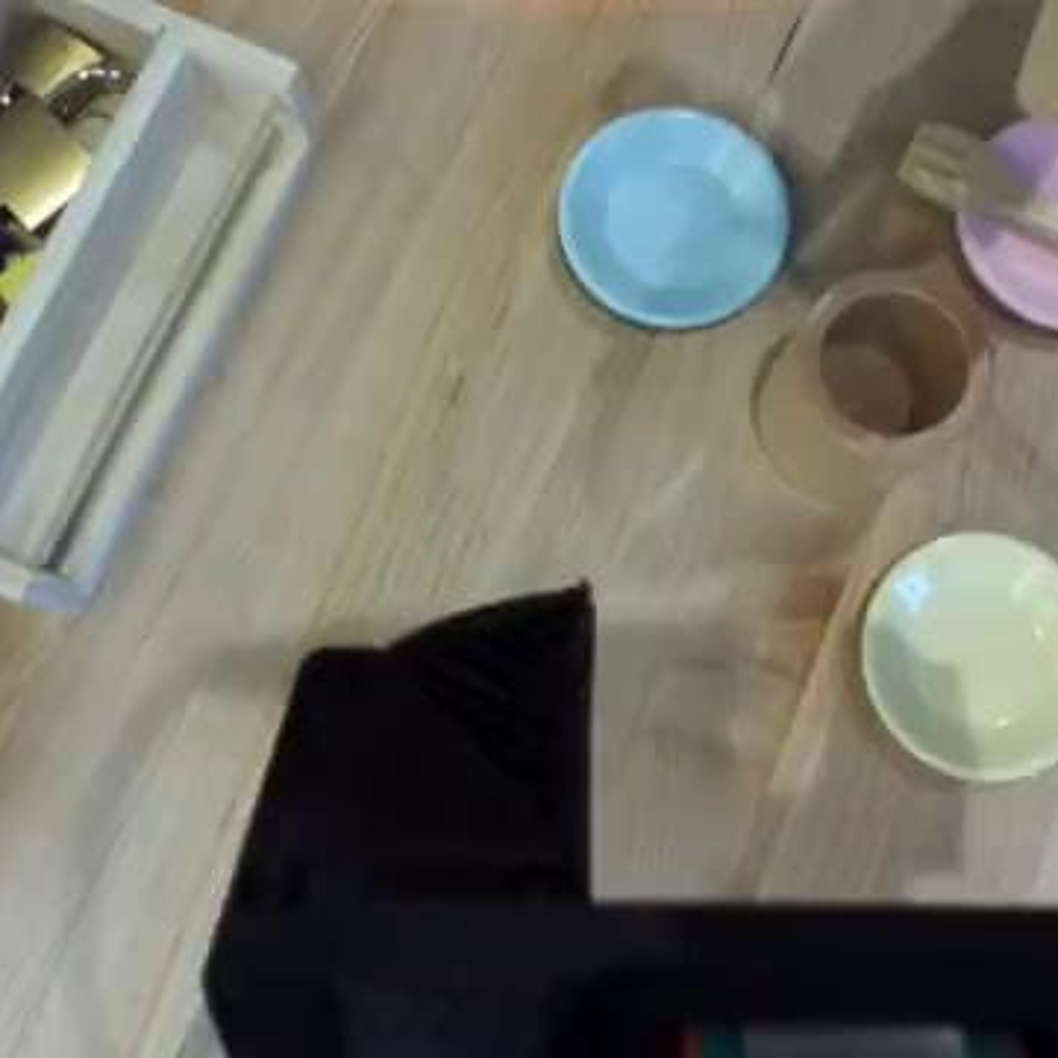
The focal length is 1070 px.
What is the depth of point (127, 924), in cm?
32.8
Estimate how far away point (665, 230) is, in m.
0.371
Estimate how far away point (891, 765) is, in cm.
34.8
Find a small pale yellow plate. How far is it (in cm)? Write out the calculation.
Location: (983, 653)
Edge pixels: (946, 535), (1009, 779)
Size in pixels = √((1009 - 946)² + (779 - 535)²) = 252 px
Real size ≈ 8.0 cm
Depth = focal length × real size / size in pixels = 1070 × 8.0 / 252 = 34.0 cm
